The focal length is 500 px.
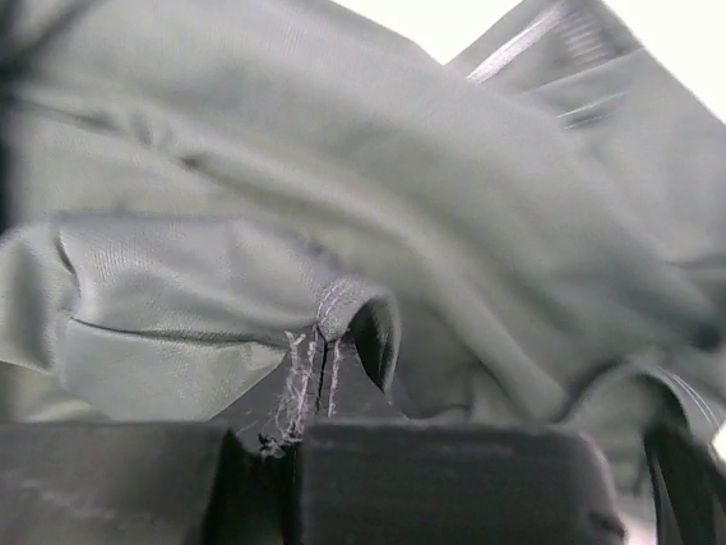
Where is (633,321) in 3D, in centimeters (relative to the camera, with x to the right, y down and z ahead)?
(11.7, 2.1, 21.9)

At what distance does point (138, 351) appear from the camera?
18.8 centimetres

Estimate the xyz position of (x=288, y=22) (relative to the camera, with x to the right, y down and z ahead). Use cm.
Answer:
(-2.9, -9.9, 19.9)

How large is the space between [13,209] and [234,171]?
9.0cm

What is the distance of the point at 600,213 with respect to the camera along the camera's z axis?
209 mm

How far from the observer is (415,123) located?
0.647ft

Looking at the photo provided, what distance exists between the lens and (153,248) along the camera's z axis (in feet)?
0.584

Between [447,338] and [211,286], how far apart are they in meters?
0.100

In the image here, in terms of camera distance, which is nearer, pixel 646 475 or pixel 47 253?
pixel 47 253

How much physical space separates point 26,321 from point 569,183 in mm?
221

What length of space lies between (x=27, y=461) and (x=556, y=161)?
210 millimetres

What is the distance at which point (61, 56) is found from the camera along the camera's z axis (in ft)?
0.649

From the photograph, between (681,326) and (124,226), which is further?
(681,326)

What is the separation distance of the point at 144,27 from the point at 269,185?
79 mm

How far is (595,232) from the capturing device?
21.0 centimetres

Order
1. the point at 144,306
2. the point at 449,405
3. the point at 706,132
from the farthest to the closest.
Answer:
the point at 706,132 > the point at 449,405 > the point at 144,306

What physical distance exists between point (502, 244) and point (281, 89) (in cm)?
11.0

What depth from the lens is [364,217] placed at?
0.206 m

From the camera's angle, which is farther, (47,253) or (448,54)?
(448,54)

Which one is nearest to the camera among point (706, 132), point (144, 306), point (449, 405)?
point (144, 306)

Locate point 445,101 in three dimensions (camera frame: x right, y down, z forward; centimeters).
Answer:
(3.2, -6.7, 19.8)

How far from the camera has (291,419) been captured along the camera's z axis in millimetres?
81

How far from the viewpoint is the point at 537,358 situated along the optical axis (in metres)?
0.216
